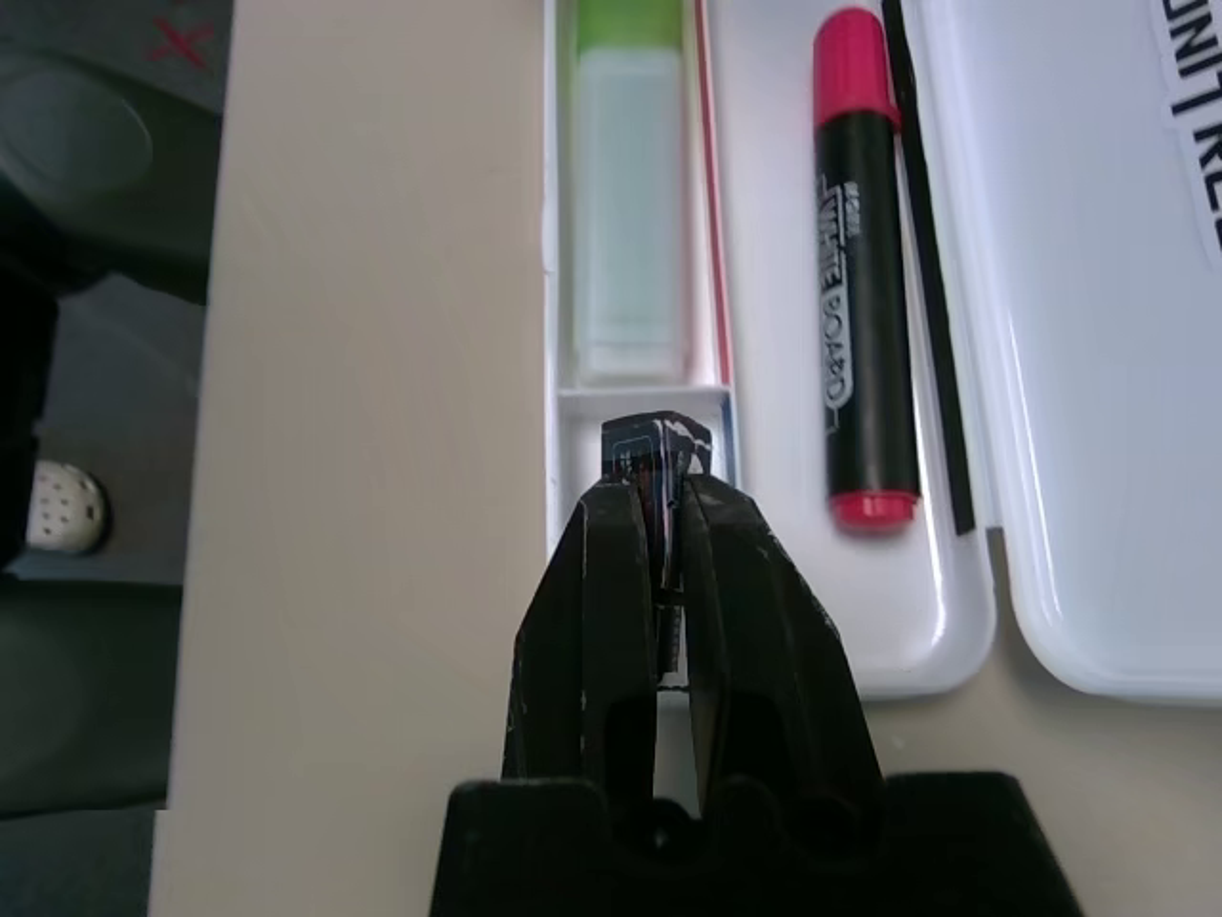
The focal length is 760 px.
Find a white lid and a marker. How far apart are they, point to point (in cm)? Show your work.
White lid: pixel (1075, 224), depth ≈ 14.0 cm
Marker: pixel (863, 314), depth ≈ 15.4 cm
Offset in the image plane ≈ 3.8 cm
Depth offset = 15.4 - 14.0 = 1.4 cm
Distance = sqrt(offset in the image plane^2 + depth offset^2) = sqrt(3.8^2 + 1.4^2) = 4.0 cm
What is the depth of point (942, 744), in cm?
14.7
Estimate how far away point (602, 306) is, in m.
0.169
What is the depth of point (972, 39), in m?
0.164
